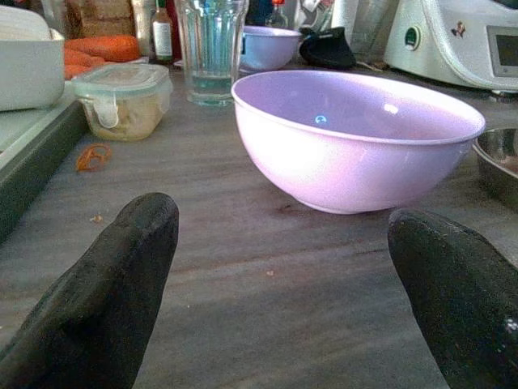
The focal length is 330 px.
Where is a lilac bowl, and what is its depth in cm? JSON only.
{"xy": [351, 143], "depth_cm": 14.0}
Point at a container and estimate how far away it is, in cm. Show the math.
Location: (123, 96)
Edges: (82, 102), (169, 102)
Size in pixels = 169 − 82 = 87 px
Real size ≈ 6.8 cm
Distance from the camera = focal length × real size ÷ size in pixels = 330 × 6.8 ÷ 87 = 25.8 cm
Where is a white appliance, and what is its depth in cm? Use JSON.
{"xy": [459, 42], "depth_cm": 48.4}
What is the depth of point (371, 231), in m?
0.19
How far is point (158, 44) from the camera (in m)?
0.53
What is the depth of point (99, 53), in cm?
50.7
